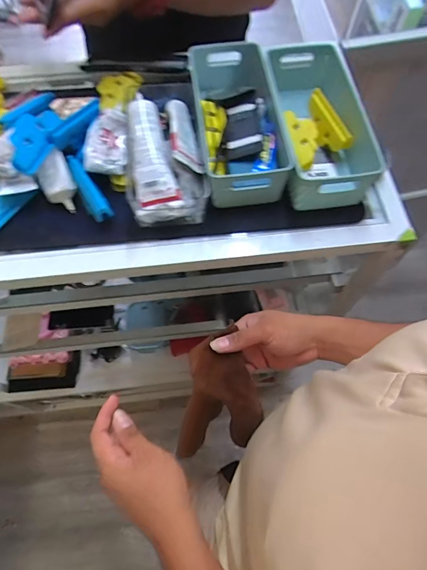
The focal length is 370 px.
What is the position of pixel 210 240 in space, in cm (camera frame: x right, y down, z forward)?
(-0.4, -5.7, 47.5)

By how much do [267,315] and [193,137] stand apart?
0.26 metres

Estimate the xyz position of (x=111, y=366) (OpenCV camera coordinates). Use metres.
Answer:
(-0.316, 0.253, 1.149)

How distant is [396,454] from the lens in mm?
199

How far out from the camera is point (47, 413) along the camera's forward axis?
1369mm

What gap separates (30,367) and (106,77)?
2.893 ft

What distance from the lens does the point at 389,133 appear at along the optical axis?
2.870ft

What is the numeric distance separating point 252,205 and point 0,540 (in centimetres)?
141.8

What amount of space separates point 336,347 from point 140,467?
0.858 ft

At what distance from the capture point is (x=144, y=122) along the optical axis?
0.46m

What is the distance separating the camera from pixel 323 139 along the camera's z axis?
51.9cm

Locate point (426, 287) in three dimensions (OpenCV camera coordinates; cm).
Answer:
(91.5, 0.9, 159.2)

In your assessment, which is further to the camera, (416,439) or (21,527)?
(21,527)

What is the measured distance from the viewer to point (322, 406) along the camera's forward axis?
29.4 centimetres

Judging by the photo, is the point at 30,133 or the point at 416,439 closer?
the point at 416,439

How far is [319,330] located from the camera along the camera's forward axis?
444mm

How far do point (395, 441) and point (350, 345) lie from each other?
9.93 inches

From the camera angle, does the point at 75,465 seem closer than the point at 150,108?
No

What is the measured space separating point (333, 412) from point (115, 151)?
0.40 m

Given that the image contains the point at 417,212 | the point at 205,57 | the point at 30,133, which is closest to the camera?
the point at 30,133

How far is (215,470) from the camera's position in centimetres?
126.6

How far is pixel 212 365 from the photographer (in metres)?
0.44

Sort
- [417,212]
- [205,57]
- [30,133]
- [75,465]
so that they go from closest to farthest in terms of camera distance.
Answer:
[30,133] < [205,57] < [75,465] < [417,212]
